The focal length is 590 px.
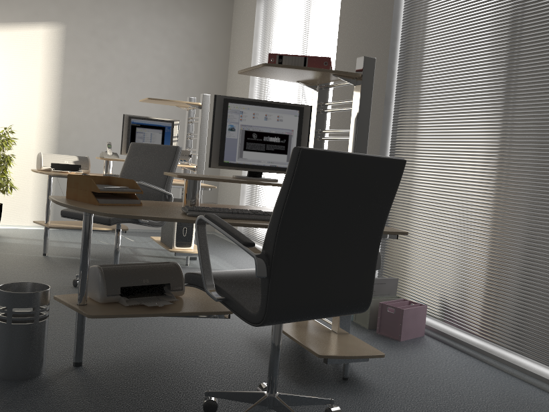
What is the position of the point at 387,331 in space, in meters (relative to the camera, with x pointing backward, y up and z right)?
(-3.59, -0.76, 0.68)

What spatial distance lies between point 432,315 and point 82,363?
2175 mm

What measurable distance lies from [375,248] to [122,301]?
4.07 ft

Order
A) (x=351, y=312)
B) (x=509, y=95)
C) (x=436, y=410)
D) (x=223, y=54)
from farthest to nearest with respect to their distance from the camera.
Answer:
(x=223, y=54), (x=509, y=95), (x=436, y=410), (x=351, y=312)

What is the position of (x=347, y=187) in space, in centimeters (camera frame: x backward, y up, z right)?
(-195, 6, 24)

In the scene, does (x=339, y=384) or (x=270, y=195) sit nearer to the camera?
(x=339, y=384)

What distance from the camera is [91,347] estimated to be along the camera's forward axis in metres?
2.98

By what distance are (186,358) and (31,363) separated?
2.36 ft

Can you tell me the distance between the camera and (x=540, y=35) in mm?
3102

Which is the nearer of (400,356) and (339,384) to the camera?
(339,384)

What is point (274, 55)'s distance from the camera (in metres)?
3.03

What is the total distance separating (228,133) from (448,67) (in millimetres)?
1617

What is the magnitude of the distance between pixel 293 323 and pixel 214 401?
0.96 m

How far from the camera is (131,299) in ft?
9.20

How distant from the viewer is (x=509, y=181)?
326cm

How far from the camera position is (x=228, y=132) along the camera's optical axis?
3.06m

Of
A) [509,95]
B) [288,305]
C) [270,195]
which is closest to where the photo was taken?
[288,305]

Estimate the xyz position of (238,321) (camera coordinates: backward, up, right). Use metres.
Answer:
(-3.67, -0.71, -0.22)

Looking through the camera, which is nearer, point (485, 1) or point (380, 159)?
point (380, 159)

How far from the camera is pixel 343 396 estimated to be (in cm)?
260

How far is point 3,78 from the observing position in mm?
6534

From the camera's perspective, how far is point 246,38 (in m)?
6.98

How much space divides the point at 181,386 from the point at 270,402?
0.51 meters
